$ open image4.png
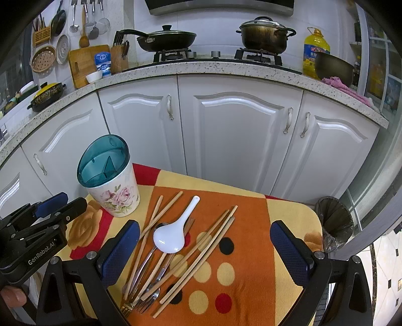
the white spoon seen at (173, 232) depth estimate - 0.25 m.
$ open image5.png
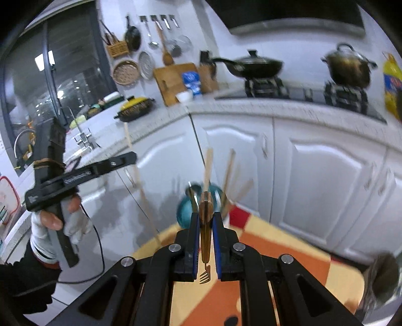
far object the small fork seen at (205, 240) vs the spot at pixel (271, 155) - The spot at pixel (271, 155).
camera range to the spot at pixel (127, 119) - 0.86 m.
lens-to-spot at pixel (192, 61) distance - 0.96 m.
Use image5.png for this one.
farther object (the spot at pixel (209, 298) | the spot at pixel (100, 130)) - The spot at pixel (100, 130).
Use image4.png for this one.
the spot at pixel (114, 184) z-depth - 0.24 m.
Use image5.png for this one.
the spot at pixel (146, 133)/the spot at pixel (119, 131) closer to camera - The spot at pixel (146, 133).
